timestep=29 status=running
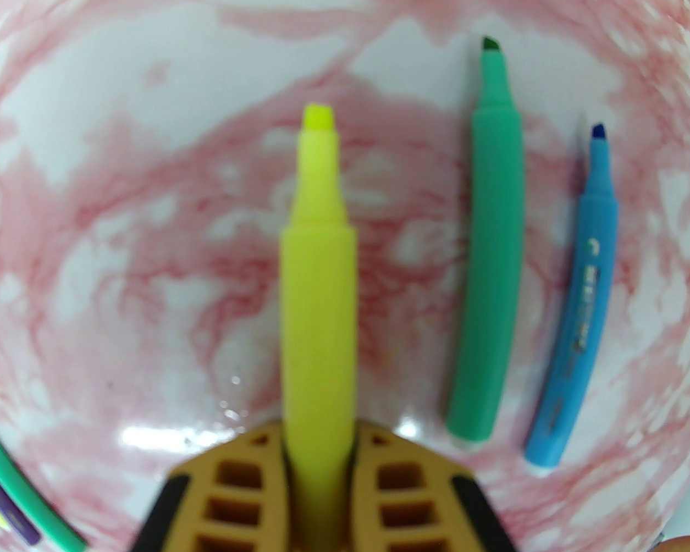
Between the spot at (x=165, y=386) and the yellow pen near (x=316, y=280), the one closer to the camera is the yellow pen near (x=316, y=280).
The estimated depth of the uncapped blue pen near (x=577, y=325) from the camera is 9.6 cm.
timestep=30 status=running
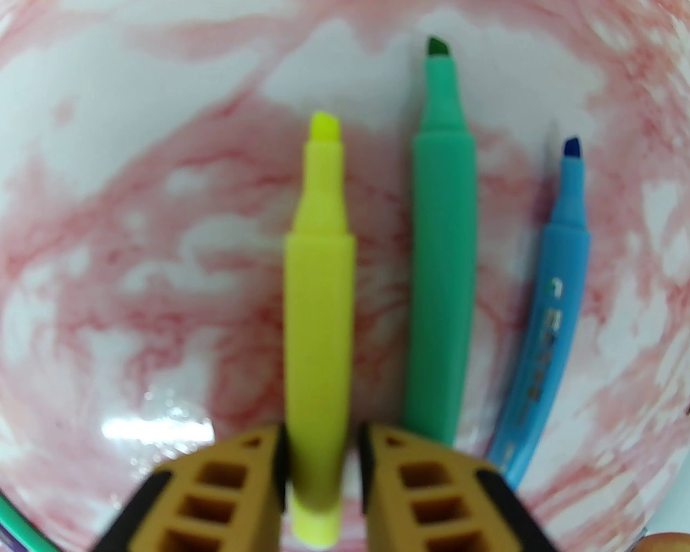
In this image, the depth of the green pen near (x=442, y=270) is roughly 7.8 cm.
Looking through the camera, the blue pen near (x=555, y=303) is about 8.6 cm away.
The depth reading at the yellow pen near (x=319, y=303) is 7.4 cm.
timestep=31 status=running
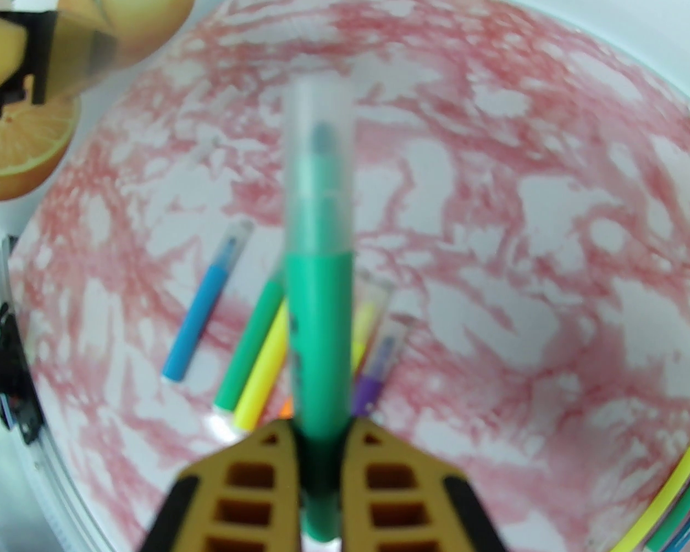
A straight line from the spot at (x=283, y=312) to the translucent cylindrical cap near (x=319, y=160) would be 17.4 cm long.
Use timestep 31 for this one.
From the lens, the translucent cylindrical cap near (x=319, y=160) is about 6.7 cm away.
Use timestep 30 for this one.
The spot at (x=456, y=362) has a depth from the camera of 8.2 cm.
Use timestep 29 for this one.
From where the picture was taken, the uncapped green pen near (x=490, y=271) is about 8.9 cm away.
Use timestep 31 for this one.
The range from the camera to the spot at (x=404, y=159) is 25.6 cm.
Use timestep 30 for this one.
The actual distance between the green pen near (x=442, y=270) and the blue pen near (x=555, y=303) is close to 3.7 cm.
